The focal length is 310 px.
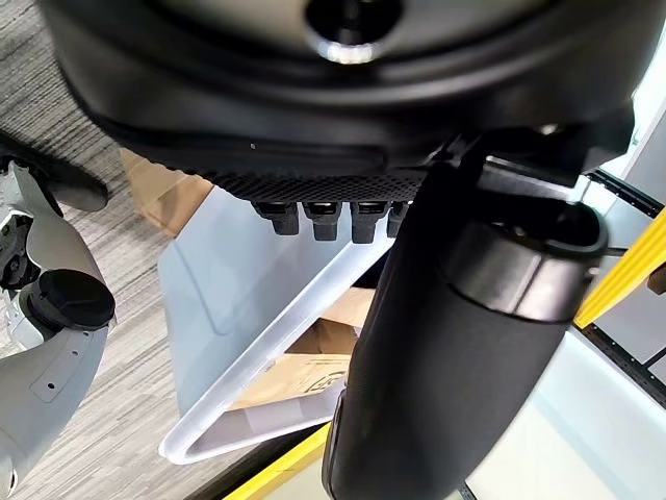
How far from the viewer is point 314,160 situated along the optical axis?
0.06 metres

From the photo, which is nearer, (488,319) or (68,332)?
(488,319)

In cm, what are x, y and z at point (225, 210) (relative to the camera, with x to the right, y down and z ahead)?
(-18.4, -8.1, 48.1)

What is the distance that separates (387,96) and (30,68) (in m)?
0.64

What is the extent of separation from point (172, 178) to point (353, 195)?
0.51m

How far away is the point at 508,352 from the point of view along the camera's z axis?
0.228 ft

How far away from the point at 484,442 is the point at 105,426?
133.9 cm

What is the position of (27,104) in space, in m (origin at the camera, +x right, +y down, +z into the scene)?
(-0.469, -0.236, 0.459)

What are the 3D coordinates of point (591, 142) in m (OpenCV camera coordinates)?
(0.044, -0.022, 0.057)

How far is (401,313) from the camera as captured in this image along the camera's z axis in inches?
3.07

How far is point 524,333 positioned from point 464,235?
2.5cm

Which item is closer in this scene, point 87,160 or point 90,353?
point 90,353

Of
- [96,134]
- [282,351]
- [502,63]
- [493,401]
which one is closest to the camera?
[502,63]

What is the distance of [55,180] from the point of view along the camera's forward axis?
1.685ft

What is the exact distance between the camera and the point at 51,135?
0.50 metres

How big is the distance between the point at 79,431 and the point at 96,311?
0.94 m

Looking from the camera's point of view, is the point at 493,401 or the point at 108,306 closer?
the point at 493,401

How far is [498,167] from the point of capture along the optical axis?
0.06 meters

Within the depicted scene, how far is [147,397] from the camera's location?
1037 mm

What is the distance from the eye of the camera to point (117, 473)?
126.2 cm

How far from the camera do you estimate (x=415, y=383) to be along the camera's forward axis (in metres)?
0.08

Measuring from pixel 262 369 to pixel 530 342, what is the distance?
311mm

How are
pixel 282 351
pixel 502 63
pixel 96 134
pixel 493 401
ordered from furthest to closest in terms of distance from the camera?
pixel 96 134
pixel 282 351
pixel 493 401
pixel 502 63
